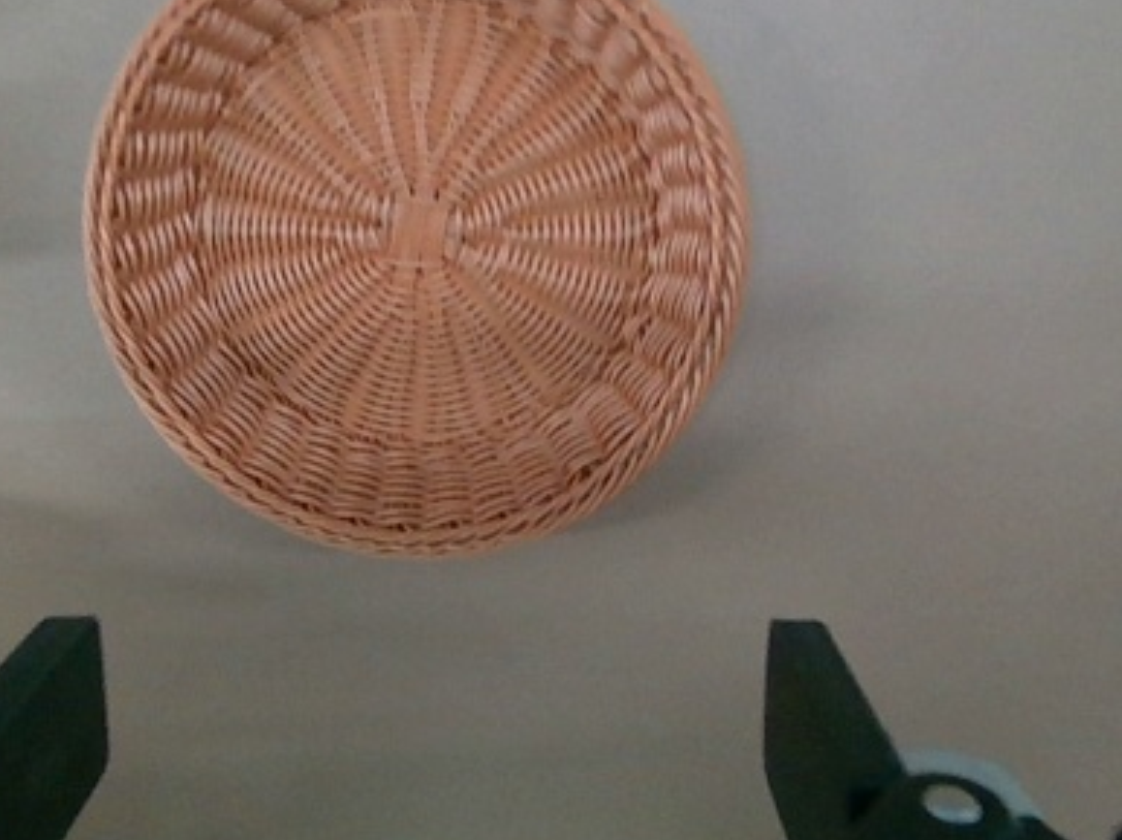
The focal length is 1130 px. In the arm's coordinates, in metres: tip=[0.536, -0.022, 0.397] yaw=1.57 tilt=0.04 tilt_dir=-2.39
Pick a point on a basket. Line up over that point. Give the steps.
Basket: at (420, 228)
Going straight down, the gripper lands at: (520, 278)
Gap right in the image ≈ -0.047 m
Gap up in the image ≈ 0.024 m
Image right, in the arm's axes = (cos(yaw), sin(yaw)) = (cos(1.57), sin(1.57)) = (0.001, 1.000)
Image up, in the arm's axes = (-sin(yaw), cos(yaw)) = (-1.000, 0.001)
Move = gap right × image right + gap up × image up = -0.047 × (0.001, 1.000) + 0.024 × (-1.000, 0.001) = (-0.024, -0.047) m
Target = tip + move = (0.536, -0.022) + (-0.024, -0.047) = (0.512, -0.069) m
Length of the move = √((-0.024)² + (-0.047)²) = 0.053 m
Lined up to begin with (within 0.02 m)? 0.053 ≥ 0.02, so no
